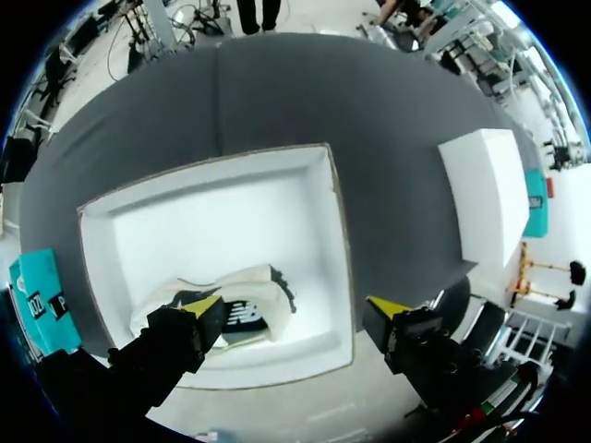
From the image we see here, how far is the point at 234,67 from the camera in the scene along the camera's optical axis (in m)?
0.276

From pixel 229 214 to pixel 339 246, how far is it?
0.168 m

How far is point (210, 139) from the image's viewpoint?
0.907 feet

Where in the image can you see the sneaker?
(250, 299)

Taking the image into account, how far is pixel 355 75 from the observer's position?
1.040 ft

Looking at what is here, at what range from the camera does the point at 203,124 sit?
273mm

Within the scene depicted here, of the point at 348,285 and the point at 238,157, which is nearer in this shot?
the point at 238,157

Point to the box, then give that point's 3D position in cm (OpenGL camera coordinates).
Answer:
(232, 212), at (-9.8, 2.2, -28.2)

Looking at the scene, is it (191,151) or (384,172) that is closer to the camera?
(191,151)

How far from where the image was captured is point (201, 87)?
268mm

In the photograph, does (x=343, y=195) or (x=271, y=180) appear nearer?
(x=271, y=180)

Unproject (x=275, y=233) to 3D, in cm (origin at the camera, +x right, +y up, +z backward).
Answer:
(-3.2, -0.9, -29.3)

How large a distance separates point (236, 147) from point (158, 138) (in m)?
0.158

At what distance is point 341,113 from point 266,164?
197 mm

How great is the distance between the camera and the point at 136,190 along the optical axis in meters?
0.187

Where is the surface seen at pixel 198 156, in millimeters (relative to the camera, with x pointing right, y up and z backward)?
(-162, 115, -274)

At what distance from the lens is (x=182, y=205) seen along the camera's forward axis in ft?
0.883

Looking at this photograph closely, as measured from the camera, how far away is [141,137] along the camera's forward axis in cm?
25.1
